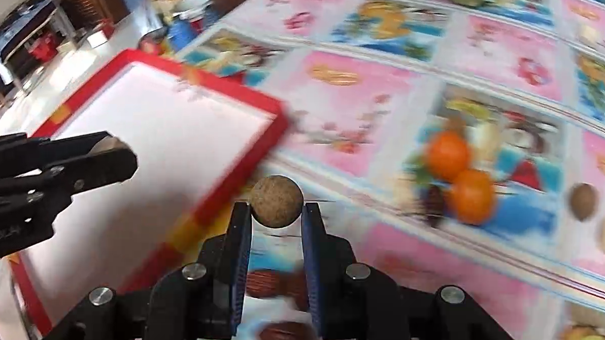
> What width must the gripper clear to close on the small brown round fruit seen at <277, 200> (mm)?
The real-world width of the small brown round fruit seen at <277, 200> is close to 21 mm.
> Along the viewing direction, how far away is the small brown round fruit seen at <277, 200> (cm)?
Along the camera's viewing axis, the small brown round fruit seen at <277, 200> is 11.8 cm out.
